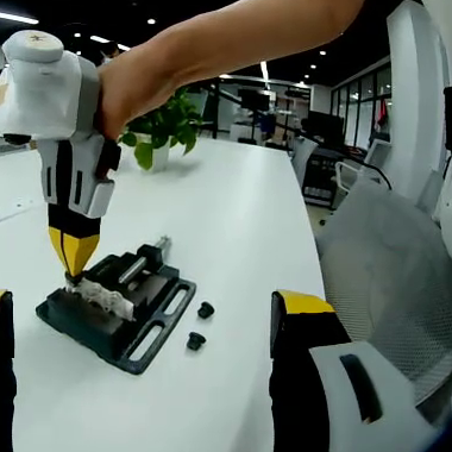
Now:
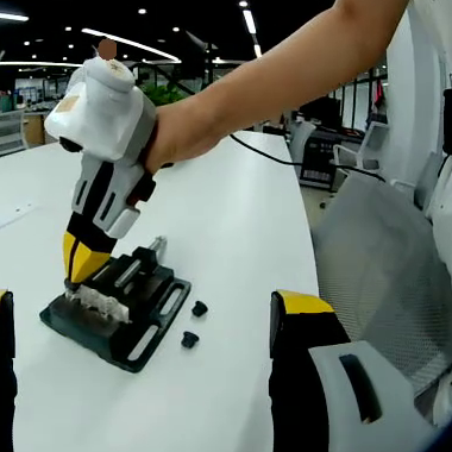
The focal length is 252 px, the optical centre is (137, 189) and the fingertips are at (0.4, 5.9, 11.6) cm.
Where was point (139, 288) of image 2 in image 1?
[142, 287]
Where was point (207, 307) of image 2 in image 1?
[214, 309]
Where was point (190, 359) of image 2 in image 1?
[195, 360]
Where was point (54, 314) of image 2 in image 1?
[52, 308]
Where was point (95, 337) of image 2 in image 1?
[96, 334]
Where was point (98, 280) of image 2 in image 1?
[101, 275]
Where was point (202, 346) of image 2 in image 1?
[208, 348]
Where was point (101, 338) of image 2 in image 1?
[102, 335]
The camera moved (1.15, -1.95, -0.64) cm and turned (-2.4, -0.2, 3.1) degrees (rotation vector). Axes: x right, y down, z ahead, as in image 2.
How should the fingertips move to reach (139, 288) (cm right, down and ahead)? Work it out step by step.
Same point in image 1: (142, 287)
Lens distortion: too large to triangulate
Depth by eye ≈ 28.5 cm
Right of the camera ≈ 0.2 cm
Down from the camera ≈ 11.8 cm
Offset = (right, down, depth) - fingertips = (0.2, 11.8, 28.5) - (0.4, 5.9, 11.6) = (-0.2, 5.9, 16.9) cm
Between the fingers? no
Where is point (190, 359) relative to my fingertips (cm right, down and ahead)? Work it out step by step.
Same point in image 1: (195, 360)
Lens distortion: too large to triangulate
Depth by eye ≈ 21.2 cm
Right of the camera ≈ 5.3 cm
Down from the camera ≈ 17.4 cm
Offset = (right, down, depth) - fingertips = (5.3, 17.4, 21.2) - (0.4, 5.9, 11.6) = (4.9, 11.5, 9.6) cm
Between the fingers? no
